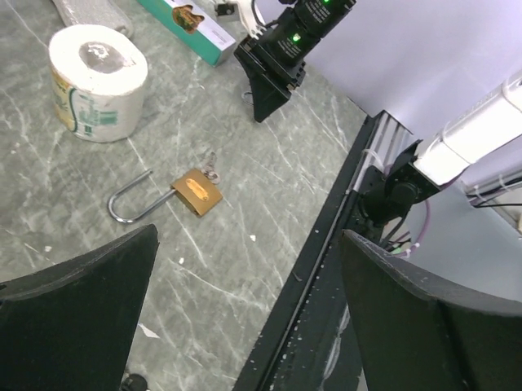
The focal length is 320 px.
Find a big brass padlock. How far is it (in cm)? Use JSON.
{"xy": [196, 191], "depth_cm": 42.3}
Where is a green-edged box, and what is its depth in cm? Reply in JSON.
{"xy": [182, 16], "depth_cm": 51.7}
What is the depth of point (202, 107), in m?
0.506
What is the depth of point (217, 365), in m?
0.362
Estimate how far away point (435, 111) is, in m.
0.688
